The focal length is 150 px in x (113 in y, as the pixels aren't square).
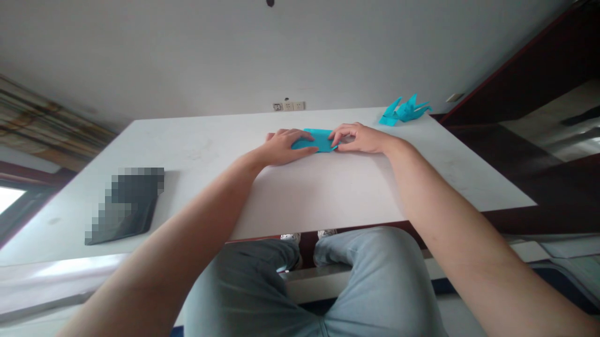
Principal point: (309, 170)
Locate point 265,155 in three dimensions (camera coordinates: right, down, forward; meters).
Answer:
(-0.080, -0.037, 0.266)

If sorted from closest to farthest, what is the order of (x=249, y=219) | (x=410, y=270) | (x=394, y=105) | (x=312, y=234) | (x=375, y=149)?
1. (x=249, y=219)
2. (x=375, y=149)
3. (x=410, y=270)
4. (x=394, y=105)
5. (x=312, y=234)

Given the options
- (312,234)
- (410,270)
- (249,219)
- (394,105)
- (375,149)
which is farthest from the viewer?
(312,234)

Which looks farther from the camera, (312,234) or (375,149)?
(312,234)

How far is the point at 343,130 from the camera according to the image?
0.32 metres

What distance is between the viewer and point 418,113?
0.42m

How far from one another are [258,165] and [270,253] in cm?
50.0

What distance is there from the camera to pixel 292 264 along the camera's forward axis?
0.64 metres

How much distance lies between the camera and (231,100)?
43.15 inches

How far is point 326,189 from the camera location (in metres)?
0.29

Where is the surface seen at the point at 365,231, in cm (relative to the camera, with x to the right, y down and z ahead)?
(19.0, 27.2, 49.3)

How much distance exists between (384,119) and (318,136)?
20.4cm

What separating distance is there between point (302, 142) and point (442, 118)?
5.571 ft

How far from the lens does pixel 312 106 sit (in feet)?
3.80

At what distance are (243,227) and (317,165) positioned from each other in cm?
20.4

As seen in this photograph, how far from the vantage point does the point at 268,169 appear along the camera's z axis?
0.31 m

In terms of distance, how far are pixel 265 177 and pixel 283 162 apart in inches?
2.24

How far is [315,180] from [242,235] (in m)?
0.18

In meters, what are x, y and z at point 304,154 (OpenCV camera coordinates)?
(-0.010, -0.046, 0.303)

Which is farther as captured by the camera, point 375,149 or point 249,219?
point 375,149

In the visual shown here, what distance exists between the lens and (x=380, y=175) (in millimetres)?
308

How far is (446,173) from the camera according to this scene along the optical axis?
1.039 ft
